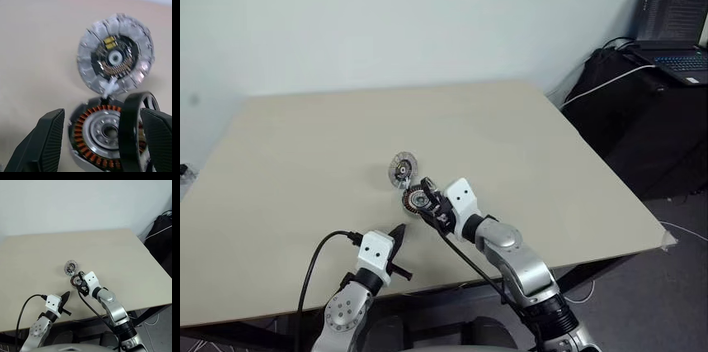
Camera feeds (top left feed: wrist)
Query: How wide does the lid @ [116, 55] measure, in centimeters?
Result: Probably around 9.0 cm.
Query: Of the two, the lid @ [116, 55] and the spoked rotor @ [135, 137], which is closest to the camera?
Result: The spoked rotor is closer to the camera.
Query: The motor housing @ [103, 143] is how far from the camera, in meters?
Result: I'd estimate 0.158 m.
